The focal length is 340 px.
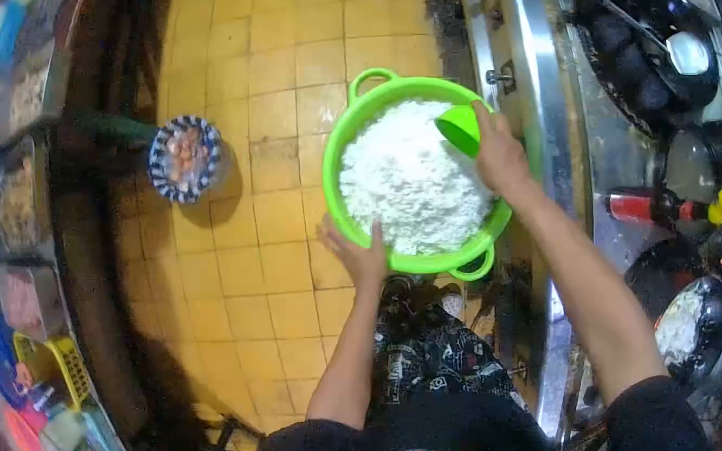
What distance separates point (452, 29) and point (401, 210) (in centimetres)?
95.9

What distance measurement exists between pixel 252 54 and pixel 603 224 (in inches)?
52.35

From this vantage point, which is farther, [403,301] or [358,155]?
[403,301]

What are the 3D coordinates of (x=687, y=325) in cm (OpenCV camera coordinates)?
(78.4, 23.2, 48.6)

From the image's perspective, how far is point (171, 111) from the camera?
1.183m

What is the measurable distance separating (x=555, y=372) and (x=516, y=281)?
265mm

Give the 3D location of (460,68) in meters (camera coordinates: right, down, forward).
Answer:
(0.378, -0.632, 1.182)

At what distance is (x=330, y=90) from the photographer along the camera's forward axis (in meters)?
1.213

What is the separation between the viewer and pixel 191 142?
100.1 centimetres

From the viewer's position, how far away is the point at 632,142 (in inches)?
20.95

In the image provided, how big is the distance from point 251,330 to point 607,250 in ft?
4.276

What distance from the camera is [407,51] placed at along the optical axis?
1184 mm

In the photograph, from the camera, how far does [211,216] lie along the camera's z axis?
1.250 metres

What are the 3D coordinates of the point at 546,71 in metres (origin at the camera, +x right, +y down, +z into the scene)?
(0.329, -0.293, 0.497)

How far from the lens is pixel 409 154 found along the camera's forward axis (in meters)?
0.569

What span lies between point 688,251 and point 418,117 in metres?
0.746

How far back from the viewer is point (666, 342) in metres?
0.495

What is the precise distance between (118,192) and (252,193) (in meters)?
0.714

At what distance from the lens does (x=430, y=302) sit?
4.023ft

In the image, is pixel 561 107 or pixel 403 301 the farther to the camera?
pixel 403 301
